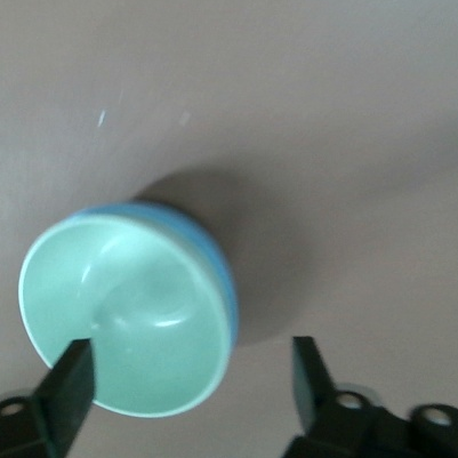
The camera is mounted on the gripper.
Q1. can u tell if the green bowl located at (129, 316) is left or right of gripper
Return JSON.
A1. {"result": "left"}

Q2. Advance the TCP 50 mm along its approach direction: would it remain short of the green bowl located at (129, 316)? Return JSON.
A2. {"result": true}

